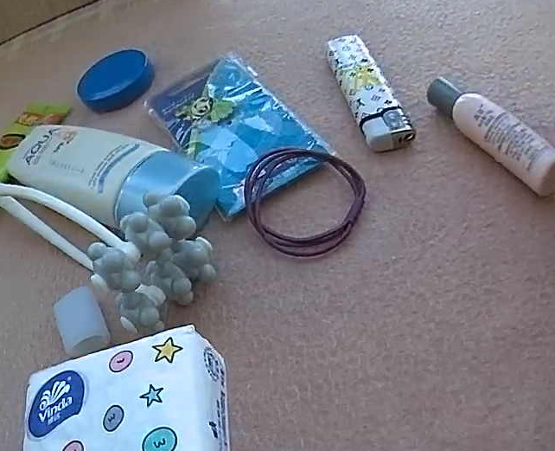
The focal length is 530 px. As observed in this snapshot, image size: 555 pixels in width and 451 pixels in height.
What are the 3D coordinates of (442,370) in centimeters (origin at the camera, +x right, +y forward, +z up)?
(6.0, 17.9, -4.7)

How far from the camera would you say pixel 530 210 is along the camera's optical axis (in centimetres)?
20.8

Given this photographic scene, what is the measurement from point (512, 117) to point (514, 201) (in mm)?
36

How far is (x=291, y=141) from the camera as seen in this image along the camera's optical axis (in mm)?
253

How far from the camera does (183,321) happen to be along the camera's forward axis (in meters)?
0.21

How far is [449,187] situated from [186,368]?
151mm

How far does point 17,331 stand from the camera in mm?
236

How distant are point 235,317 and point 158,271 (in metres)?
0.04

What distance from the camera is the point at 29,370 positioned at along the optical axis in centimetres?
22.0

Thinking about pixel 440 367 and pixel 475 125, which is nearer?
pixel 440 367

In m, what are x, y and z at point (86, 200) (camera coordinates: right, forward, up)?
(-0.088, 0.242, 0.014)

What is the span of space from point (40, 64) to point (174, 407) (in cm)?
37.3

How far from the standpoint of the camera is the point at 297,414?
0.18 m

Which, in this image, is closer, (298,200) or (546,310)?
(546,310)

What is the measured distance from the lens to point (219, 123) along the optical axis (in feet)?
0.89

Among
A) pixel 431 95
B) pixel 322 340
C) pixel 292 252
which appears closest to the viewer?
pixel 322 340

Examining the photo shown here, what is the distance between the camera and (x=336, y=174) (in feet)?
0.79

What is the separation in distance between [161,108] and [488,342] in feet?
0.68

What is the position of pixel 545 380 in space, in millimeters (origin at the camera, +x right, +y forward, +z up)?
(98, 168, -46)

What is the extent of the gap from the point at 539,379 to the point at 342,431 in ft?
0.24

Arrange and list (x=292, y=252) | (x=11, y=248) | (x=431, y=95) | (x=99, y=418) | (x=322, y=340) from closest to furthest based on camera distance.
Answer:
(x=99, y=418) → (x=322, y=340) → (x=292, y=252) → (x=431, y=95) → (x=11, y=248)

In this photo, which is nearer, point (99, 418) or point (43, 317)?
point (99, 418)

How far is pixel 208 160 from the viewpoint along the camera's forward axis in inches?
10.23
